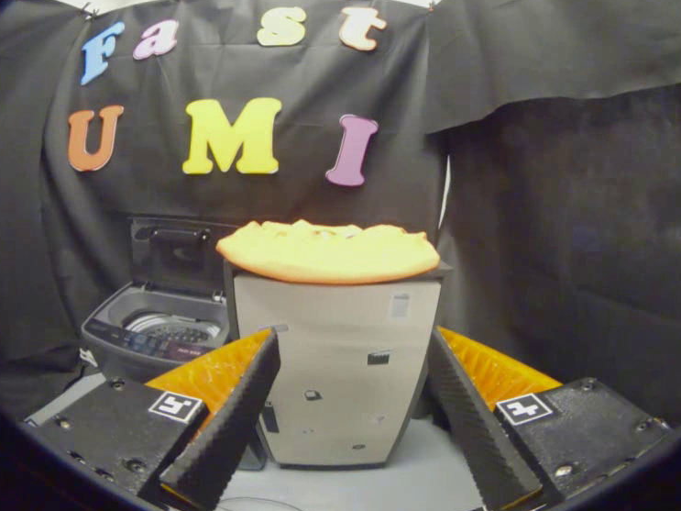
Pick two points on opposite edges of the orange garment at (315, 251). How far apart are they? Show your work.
Real size ≈ 37.2 cm
Edge pixels: (217, 247), (439, 258)
Size in the image = √((439 - 217)² + (258 - 247)²) = 222 px
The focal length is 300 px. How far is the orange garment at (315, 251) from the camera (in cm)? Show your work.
Distance = focal length · real size / size in the image = 300 · 37.2 / 222 = 50.3 cm
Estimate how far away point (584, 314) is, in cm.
49.1
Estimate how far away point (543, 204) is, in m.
0.62
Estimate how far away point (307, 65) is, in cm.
95.1
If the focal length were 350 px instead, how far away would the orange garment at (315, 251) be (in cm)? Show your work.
Distance = focal length · real size / size in the image = 350 · 37.2 / 222 = 58.6 cm
